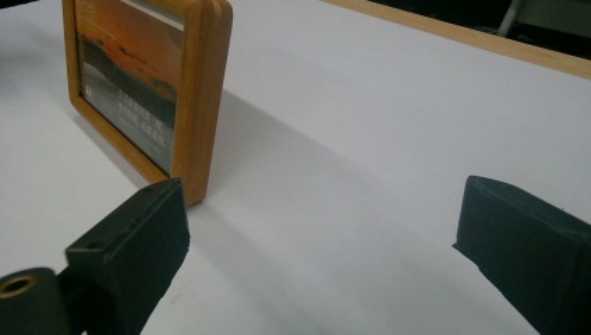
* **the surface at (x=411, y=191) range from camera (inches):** 8.0
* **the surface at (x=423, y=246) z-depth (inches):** 7.0
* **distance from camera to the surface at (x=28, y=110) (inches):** 10.5
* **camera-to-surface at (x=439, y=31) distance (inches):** 14.2
